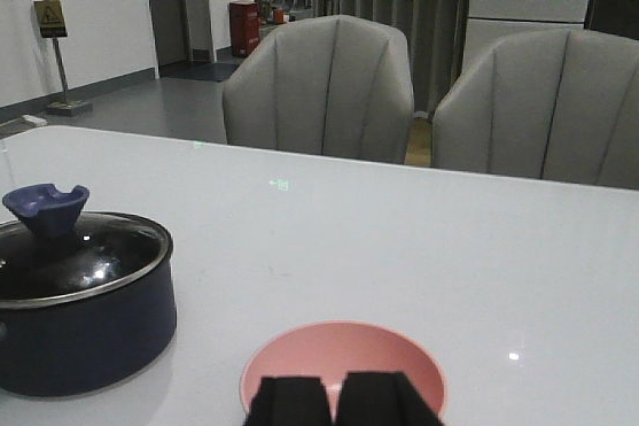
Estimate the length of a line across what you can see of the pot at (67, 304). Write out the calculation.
Actual size ≈ 15.8 cm
Edges: (66, 193), (66, 394)
Size in pixels = 394 - 193 = 201 px
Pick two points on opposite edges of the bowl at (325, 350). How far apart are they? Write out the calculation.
Actual size ≈ 13.3 cm
Edges: (244, 368), (438, 368)
Size in pixels = 438 - 244 = 194 px
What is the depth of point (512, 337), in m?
0.511
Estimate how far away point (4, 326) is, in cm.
40.1
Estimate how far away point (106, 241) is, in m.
0.464
